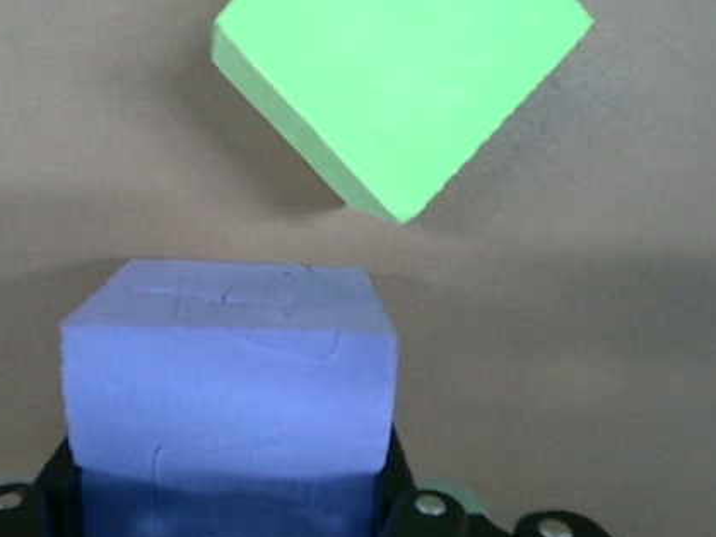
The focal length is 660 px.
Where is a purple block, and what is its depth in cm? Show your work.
Location: (229, 387)
Edge pixels: (70, 436), (388, 436)
Span in pixels = 388 - 70 = 318 px
True span ≈ 5.9 cm
Depth = focal length × true span / span in pixels = 660 × 5.9 / 318 = 12.2 cm
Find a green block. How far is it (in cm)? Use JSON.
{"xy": [404, 19], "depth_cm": 13.6}
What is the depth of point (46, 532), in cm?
10.4
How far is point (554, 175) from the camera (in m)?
0.204
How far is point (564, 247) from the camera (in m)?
0.206
